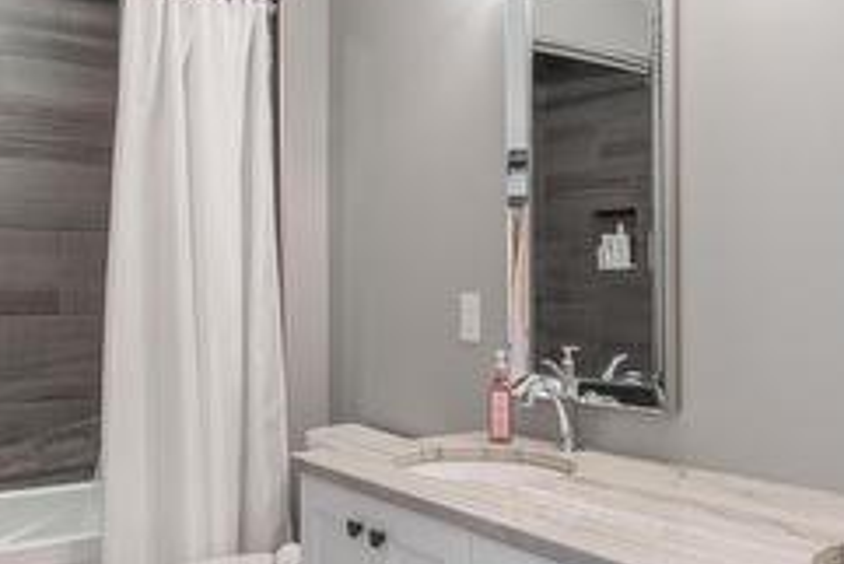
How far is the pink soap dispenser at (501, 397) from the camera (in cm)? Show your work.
Endpoints: (502, 349), (500, 445)
Physical size: about 23.6 cm
Size in pixels = sqrt((502 - 500)^2 + (445 - 349)^2) = 96 px
Focal length: about 870 px
Distance from the camera = focal length * physical size / size in pixels = 870 * 23.6 / 96 = 213.9 cm
